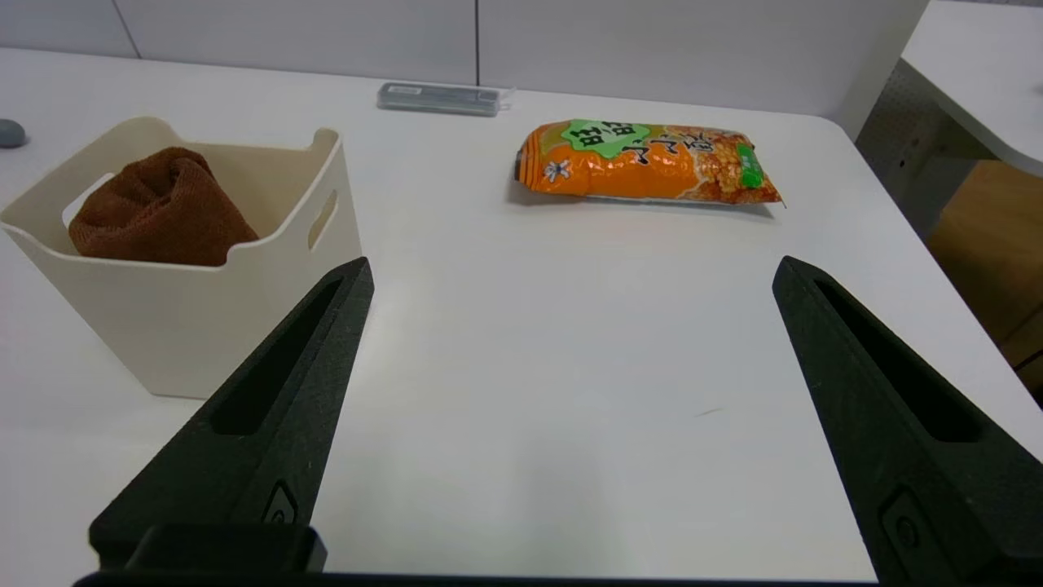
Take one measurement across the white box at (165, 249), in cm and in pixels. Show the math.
True span ≈ 12.0 cm
Opposite edges: (86, 320), (278, 148)
Span in pixels = √((278 − 86)² + (320 − 148)²) = 258 px
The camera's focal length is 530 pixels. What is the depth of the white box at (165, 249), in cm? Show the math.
Distance = focal length × true span ÷ span in pixels = 530 × 12.0 ÷ 258 = 24.7 cm
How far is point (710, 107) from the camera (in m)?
0.589
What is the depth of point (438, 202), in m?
0.435
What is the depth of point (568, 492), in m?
0.267
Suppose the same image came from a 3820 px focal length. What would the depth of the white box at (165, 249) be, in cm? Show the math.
Distance = focal length × true span ÷ span in pixels = 3820 × 12.0 ÷ 258 = 177.7 cm
